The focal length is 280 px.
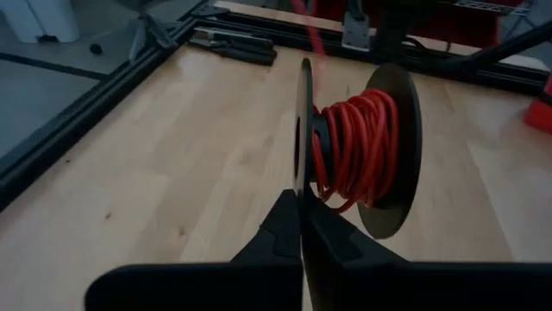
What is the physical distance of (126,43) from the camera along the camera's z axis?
6.720 feet

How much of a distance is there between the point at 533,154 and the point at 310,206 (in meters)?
0.451

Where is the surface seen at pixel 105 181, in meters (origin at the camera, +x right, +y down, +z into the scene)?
(-0.176, 0.025, 0.284)

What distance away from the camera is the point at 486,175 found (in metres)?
0.343

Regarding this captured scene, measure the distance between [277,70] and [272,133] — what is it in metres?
0.161

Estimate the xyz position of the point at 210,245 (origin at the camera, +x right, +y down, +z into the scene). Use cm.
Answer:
(-6.0, 7.8, 24.8)

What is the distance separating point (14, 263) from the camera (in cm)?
22.2

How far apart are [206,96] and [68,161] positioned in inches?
7.31

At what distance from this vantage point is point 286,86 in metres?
0.438

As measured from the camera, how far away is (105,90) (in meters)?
0.359

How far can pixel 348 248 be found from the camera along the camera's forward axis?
64 mm

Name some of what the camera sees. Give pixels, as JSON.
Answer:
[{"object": "thin red cord", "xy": [354, 148]}]

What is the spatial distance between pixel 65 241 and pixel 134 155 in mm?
107

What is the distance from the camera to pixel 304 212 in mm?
88

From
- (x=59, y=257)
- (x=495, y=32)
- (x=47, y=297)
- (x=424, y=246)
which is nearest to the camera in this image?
(x=47, y=297)

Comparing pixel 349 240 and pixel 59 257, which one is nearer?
pixel 349 240

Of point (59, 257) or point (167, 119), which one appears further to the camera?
point (167, 119)

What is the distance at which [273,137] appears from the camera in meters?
0.354
